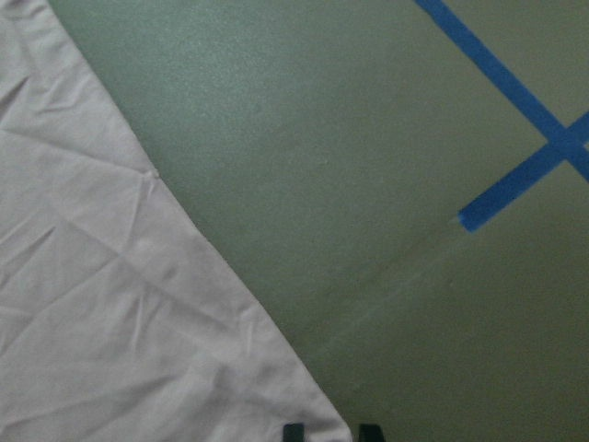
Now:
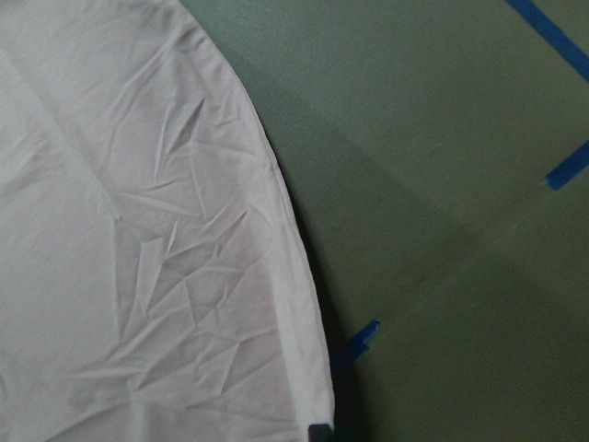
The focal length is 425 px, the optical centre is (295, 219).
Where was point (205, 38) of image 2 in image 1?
[46, 8]
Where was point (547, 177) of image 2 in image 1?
[460, 213]
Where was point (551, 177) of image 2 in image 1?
[465, 213]
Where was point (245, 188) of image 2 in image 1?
[59, 196]
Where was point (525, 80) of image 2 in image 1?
[435, 93]
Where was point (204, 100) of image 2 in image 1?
[27, 80]
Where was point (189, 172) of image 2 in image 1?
out of view
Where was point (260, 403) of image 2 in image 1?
out of view
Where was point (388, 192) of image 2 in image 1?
[254, 218]
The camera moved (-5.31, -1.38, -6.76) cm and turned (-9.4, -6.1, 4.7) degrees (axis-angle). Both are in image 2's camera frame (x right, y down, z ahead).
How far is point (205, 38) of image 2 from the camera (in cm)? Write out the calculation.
Same point in image 1: (46, 8)
Lens distortion: small
With the camera's turn undone = (46, 8) rotated by (9.4, 6.1, -4.7) degrees = (64, -50)
Parallax in x = 64 - 205 = -141 px
Pixels from centre = 64 - 295 = -231 px
Depth = (focal length * move right - pixels from centre * move ahead) / parallax = (425 * (-5.31) - (-231) * (-6.76)) / (-141) = (-2256.75 - 1561.56) / (-141) = -3818.31 / (-141) = 27.1 cm
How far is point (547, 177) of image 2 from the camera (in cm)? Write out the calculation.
Same point in image 1: (460, 213)
Lens distortion: small
With the camera's turn undone = (460, 213) rotated by (9.4, 6.1, -4.7) degrees = (514, 124)
Parallax in y = 124 - 177 = -53 px
Pixels from centre = 124 - 219 = -95 px
Depth = (focal length * move down - pixels from centre * move ahead) / parallax = (425 * (-1.38) - (-95) * (-6.76)) / (-53) = (-586.5 - 642.2) / (-53) = -1228.7 / (-53) = 23.2 cm
